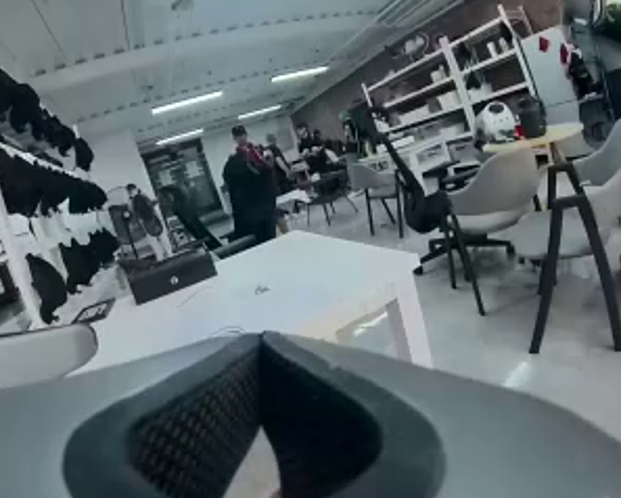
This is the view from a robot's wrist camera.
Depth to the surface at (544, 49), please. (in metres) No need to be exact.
2.73 m.
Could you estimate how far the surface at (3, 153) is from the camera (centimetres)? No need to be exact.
78 cm.
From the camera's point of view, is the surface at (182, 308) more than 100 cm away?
No.
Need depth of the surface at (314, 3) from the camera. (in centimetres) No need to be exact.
316 cm.
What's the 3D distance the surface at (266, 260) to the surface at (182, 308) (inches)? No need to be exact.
11 in.
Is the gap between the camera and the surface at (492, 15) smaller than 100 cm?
No.
